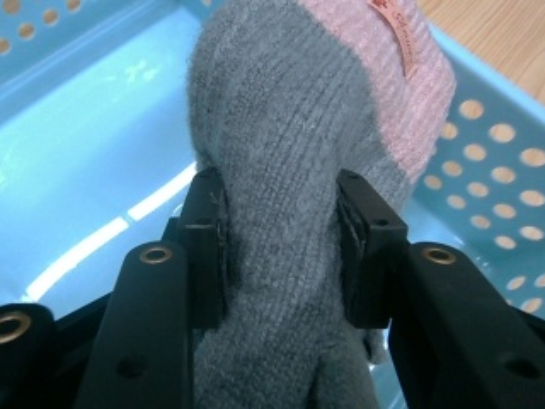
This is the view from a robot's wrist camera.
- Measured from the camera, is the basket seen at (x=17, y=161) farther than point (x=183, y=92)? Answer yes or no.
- no
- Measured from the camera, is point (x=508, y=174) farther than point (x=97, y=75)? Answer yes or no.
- no
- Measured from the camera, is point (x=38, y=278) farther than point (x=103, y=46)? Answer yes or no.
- no
